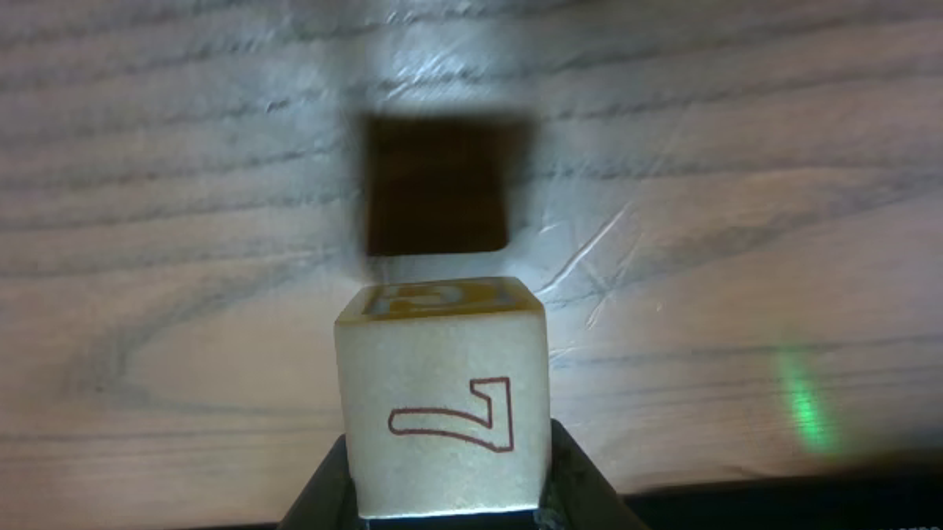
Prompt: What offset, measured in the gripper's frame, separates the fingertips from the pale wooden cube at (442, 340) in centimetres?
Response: Right: 0.1 cm, up: 3.2 cm, back: 0.7 cm.

